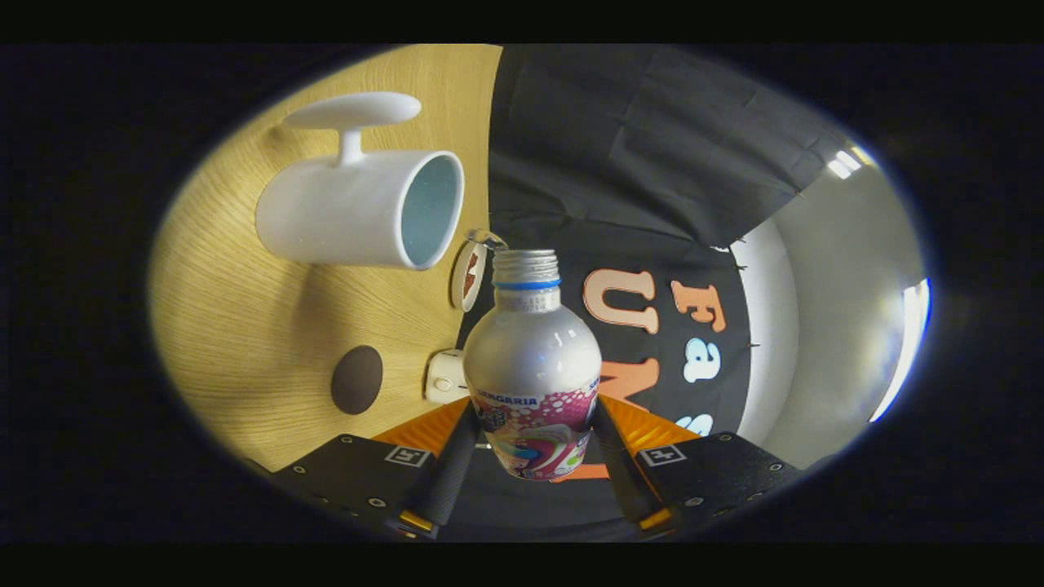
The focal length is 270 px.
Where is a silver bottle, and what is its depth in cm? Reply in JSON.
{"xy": [531, 347], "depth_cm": 10.2}
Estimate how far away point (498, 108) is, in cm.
51.7
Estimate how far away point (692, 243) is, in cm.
97.4
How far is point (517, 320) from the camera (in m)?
0.108
